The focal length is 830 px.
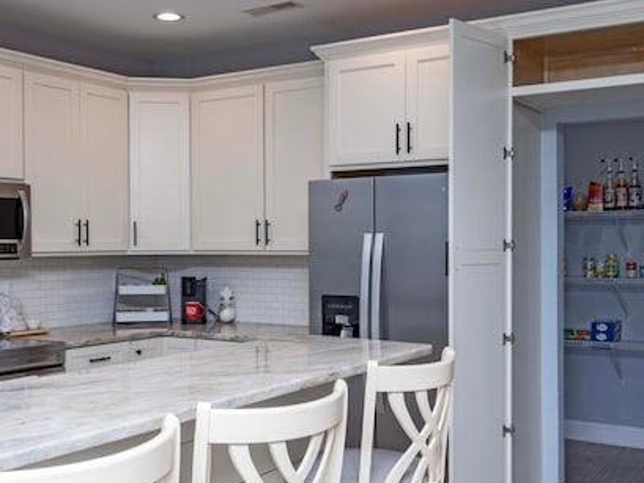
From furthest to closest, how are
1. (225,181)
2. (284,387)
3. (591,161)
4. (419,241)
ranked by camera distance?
(591,161), (225,181), (419,241), (284,387)

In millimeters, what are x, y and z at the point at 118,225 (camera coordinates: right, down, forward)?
(-1199, -93, 4865)

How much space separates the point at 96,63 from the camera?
5.32 m

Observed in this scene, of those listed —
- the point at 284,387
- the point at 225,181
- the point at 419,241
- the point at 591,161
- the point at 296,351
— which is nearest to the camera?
the point at 284,387

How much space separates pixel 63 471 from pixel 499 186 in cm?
289

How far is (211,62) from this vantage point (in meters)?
5.50

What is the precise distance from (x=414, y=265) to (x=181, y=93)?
201 cm

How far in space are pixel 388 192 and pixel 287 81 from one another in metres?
1.17

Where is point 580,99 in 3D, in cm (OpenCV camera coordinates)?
(121, -66, 399)

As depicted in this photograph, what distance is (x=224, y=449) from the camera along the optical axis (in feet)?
8.01

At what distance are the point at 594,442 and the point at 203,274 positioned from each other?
117 inches

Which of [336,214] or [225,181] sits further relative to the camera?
[225,181]

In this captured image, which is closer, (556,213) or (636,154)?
(556,213)

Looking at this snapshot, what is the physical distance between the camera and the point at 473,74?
3.59 m

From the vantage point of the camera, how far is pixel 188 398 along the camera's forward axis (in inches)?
73.7

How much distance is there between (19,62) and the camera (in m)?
4.29

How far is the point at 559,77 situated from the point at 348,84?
1.06m

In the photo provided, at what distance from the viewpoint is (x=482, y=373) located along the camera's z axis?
371cm

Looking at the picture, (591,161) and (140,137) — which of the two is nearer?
(140,137)

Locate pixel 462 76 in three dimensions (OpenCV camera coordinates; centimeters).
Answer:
(58, -69, 352)

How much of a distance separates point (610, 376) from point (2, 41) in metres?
4.52

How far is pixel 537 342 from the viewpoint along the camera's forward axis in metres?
4.29

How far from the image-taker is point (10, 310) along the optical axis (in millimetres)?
4518
